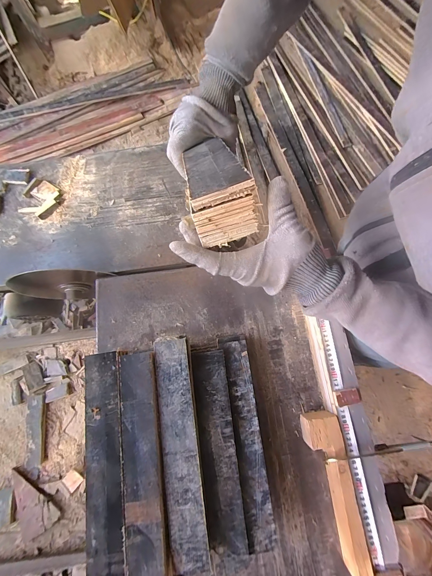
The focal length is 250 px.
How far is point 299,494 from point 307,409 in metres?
0.166

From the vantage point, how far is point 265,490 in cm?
47.6

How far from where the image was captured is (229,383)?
0.523 meters

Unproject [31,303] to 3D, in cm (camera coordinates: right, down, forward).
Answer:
(-61.0, 5.1, 82.1)

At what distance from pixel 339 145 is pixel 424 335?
1.794 meters

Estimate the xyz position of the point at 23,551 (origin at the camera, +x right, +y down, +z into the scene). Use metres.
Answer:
(-0.413, 0.567, 0.534)

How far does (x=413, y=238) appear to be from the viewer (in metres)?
0.240

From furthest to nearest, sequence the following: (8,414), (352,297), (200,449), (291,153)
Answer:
(291,153) → (8,414) → (200,449) → (352,297)

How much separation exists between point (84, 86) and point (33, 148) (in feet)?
1.821

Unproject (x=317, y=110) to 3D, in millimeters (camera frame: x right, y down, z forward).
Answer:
(700, -1230, 1715)

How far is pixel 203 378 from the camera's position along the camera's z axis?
0.508 m

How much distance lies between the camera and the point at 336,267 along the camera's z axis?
278 mm

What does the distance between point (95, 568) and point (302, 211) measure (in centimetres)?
159.4

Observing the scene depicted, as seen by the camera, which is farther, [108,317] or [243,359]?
[108,317]

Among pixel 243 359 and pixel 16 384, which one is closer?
pixel 243 359

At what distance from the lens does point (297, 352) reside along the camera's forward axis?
58.6cm

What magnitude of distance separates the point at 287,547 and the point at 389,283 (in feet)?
1.860

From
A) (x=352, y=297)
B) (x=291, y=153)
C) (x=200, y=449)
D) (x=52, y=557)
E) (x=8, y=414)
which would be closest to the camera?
(x=352, y=297)

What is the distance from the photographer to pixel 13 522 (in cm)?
56.0

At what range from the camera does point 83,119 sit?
166.0 cm

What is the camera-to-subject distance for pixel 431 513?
108.3cm

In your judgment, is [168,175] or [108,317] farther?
[168,175]

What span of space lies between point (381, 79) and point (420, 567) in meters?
2.694
